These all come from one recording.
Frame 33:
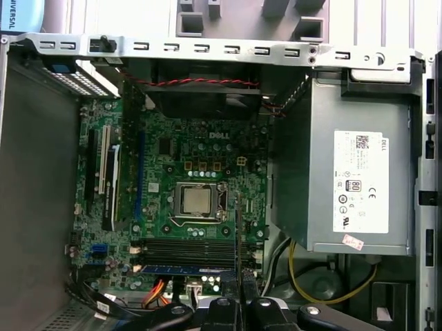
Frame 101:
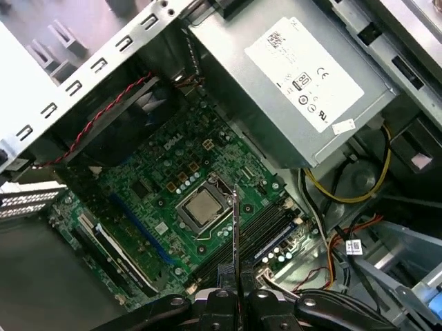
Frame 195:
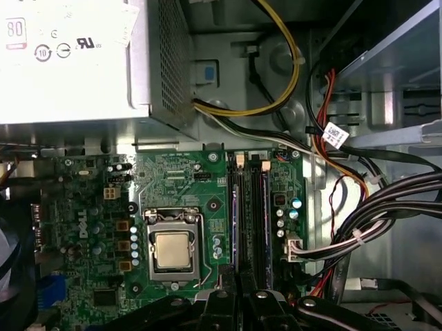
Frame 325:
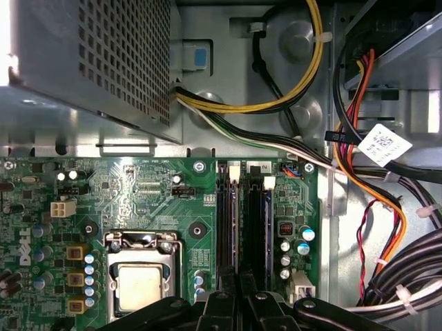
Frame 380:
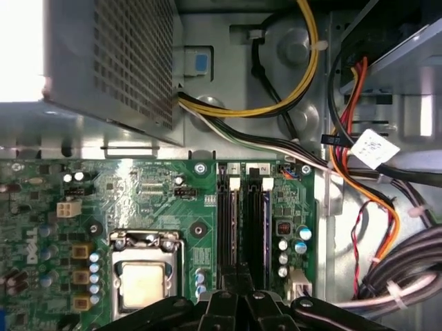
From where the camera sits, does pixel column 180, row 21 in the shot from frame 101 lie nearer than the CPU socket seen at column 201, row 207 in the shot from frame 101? Yes.
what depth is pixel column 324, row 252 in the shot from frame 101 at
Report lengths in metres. 0.335m.
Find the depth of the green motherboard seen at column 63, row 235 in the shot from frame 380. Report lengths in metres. 0.195m.
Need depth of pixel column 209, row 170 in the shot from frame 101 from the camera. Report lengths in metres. 0.332m.
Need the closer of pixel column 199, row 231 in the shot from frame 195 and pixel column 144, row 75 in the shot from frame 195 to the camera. Pixel column 144, row 75 in the shot from frame 195.
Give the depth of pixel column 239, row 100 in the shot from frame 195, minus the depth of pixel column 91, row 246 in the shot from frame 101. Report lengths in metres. -0.080m.
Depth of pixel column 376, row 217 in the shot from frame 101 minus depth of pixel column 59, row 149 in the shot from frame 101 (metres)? 0.097m.
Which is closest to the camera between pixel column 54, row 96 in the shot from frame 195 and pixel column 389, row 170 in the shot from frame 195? Pixel column 54, row 96 in the shot from frame 195.
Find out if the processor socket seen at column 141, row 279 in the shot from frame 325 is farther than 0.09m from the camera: Yes.
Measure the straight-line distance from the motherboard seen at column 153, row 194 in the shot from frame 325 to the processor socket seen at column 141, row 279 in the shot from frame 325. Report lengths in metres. 0.057m.
